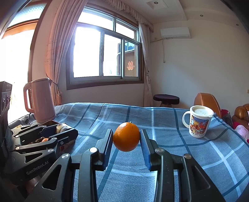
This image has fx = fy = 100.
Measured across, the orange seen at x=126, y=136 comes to 0.03 metres.
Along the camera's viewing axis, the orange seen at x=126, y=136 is 0.11 metres out.
